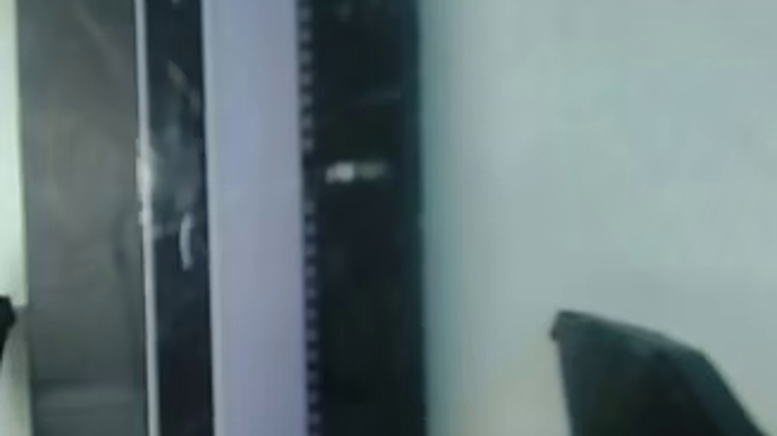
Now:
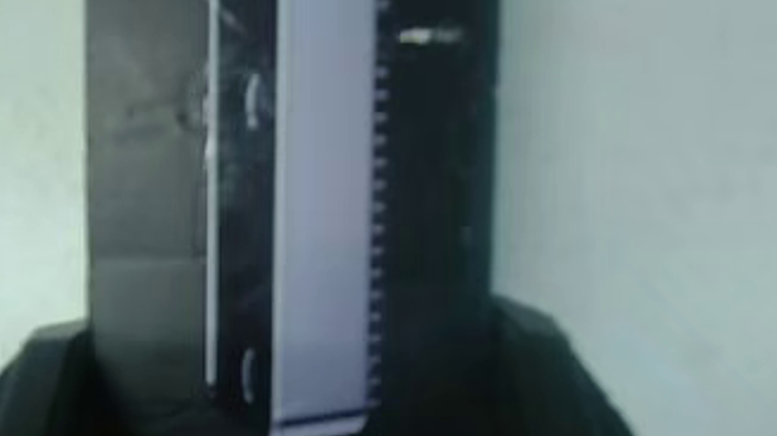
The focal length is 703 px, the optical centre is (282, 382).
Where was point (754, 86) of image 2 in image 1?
out of view
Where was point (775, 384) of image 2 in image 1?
out of view
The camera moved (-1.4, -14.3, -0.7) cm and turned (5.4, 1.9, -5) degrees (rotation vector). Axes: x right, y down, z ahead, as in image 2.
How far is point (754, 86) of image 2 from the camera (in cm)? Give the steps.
In image 1: out of view, so can't triangulate
Depth ≈ 14.1 cm
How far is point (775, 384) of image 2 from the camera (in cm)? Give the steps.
In image 1: out of view, so can't triangulate
Depth ≈ 13.8 cm
